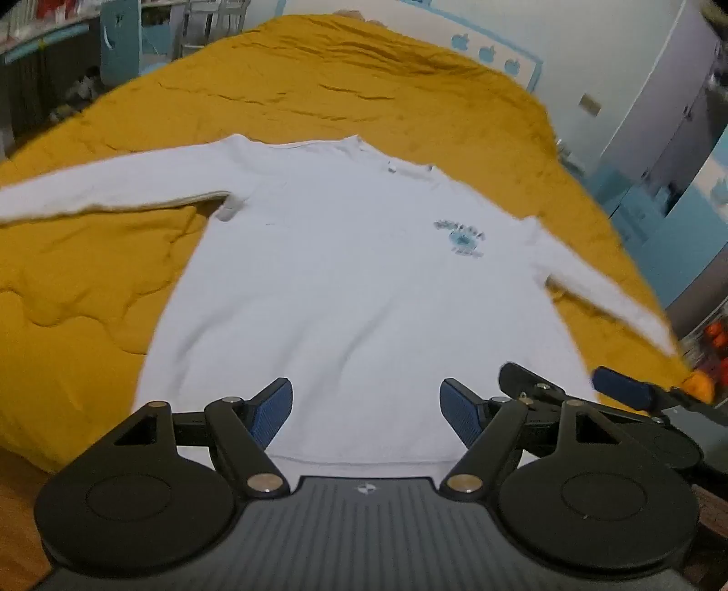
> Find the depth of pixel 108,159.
35.7 cm.
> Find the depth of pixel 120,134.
44.1 cm.
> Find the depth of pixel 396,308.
35.6 cm.
